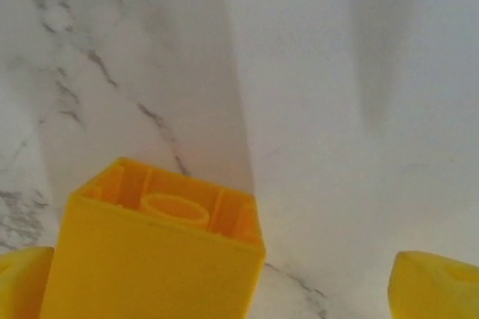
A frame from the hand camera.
Where does the yellow lego at [149, 300] sit laterally compared with the fingertips? 0.01 m to the left
